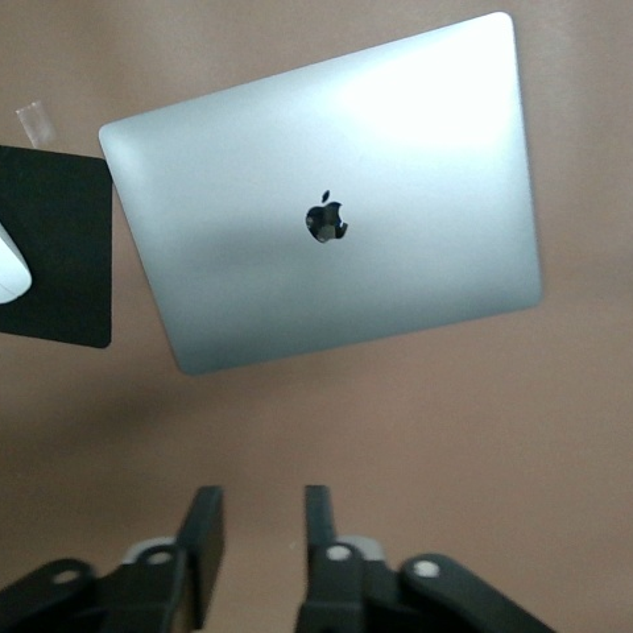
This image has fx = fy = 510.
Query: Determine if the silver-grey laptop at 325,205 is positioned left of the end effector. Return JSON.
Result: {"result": false}
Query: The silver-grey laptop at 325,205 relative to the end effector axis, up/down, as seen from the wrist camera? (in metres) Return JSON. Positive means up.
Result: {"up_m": 0.131}
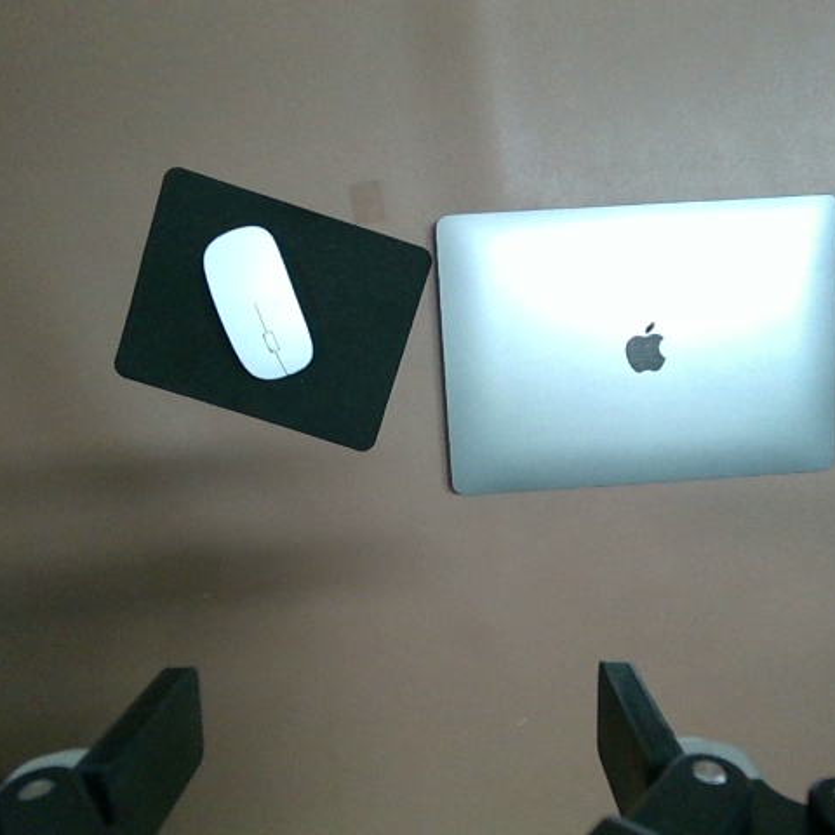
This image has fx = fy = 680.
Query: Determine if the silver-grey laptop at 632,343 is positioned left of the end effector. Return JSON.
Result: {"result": false}
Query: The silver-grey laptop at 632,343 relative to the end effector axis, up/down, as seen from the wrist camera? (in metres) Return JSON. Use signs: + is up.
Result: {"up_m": 0.093}
